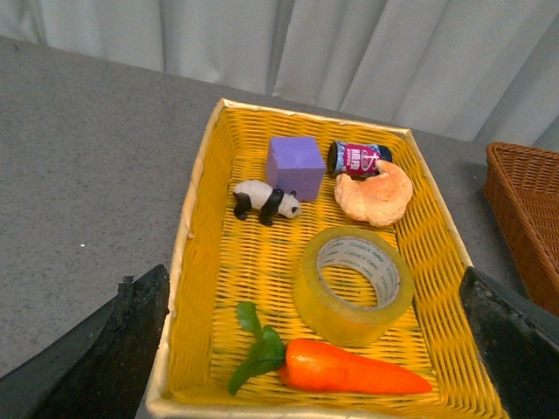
- Seen from the wrist camera, should the robot steer its gripper left or right to retreat from the tape?
a) right
b) left
- b
- Nudging the tape sideways with fingers on its right side in the camera's view: toward the gripper or away from the gripper?
a) toward the gripper
b) away from the gripper
- a
